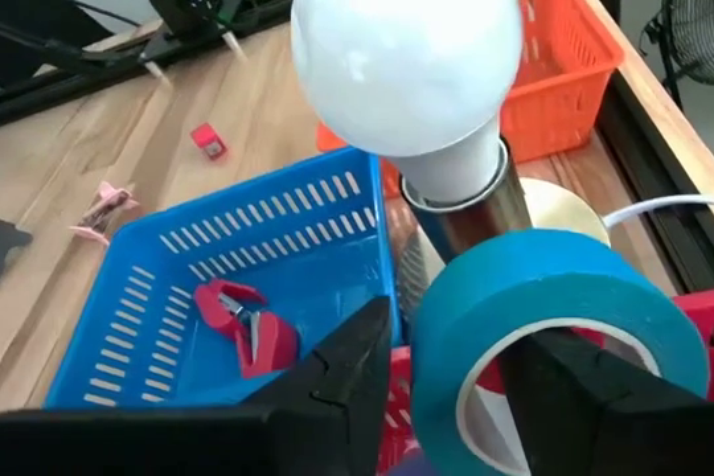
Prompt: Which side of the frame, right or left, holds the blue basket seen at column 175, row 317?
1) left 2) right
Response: 1)

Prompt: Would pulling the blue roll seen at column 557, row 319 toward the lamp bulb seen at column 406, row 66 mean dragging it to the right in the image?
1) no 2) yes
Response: 1)

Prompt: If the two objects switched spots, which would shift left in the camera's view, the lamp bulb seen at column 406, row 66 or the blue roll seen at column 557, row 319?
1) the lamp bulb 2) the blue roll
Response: 2)

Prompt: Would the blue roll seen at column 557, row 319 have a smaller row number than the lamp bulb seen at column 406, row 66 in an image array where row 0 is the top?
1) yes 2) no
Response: 2)

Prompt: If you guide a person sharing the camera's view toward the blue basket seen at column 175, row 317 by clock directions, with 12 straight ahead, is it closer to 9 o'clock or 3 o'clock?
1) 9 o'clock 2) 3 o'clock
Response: 1)

